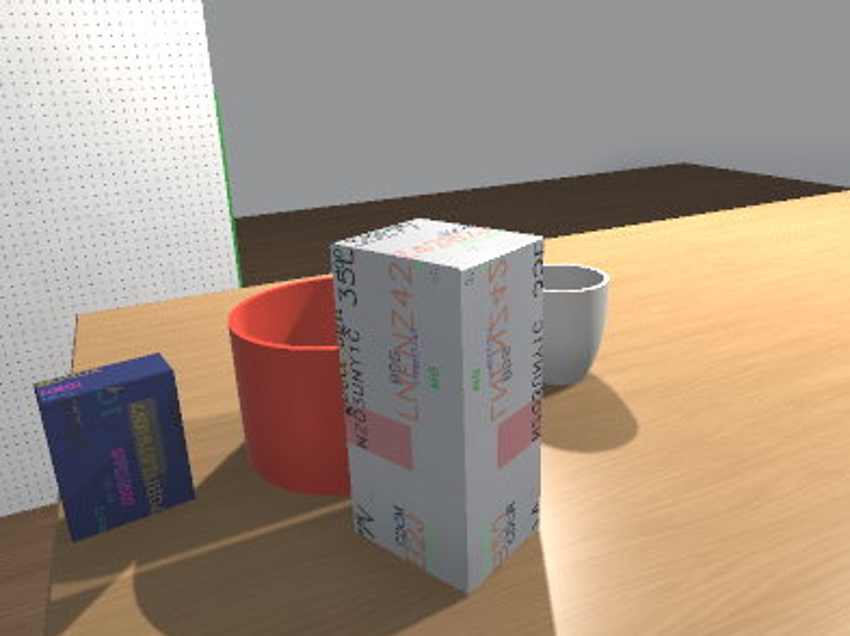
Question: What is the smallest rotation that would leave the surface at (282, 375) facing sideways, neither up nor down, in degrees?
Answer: Approximately 0 deg.

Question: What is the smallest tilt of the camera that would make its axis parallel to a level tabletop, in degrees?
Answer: Approximately 21 deg.

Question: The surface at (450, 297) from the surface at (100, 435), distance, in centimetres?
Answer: Approximately 19 cm.

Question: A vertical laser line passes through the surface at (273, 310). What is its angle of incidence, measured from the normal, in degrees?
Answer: Approximately 90 deg.

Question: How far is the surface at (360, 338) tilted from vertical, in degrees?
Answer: Approximately 0 deg.

